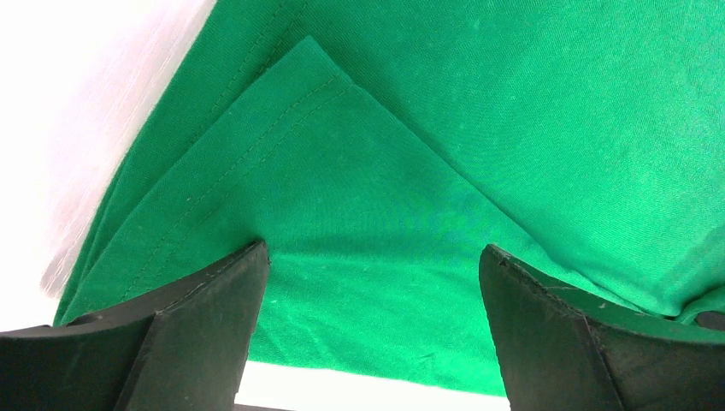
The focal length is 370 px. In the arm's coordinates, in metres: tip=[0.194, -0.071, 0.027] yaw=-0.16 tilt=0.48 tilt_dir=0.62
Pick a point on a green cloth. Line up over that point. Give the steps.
Green cloth: pixel (386, 134)
Where the gripper would land: (361, 240)
Offset right in the image ≈ 0.011 m
Offset up in the image ≈ 0.044 m
Image right, in the arm's axes = (cos(yaw), sin(yaw)) = (cos(-0.16), sin(-0.16)) = (0.987, -0.159)
Image up, in the arm's axes = (-sin(yaw), cos(yaw)) = (0.159, 0.987)
Move = offset right × image right + offset up × image up = 0.011 × (0.987, -0.159) + 0.044 × (0.159, 0.987) = (0.018, 0.042) m
New position = tip + move = (0.194, -0.071) + (0.018, 0.042) = (0.212, -0.029) m
Distance to move = √(0.018² + 0.042²) = 0.046 m
Lined up before moving (within 0.02 m)? 0.046 ≥ 0.02, so no
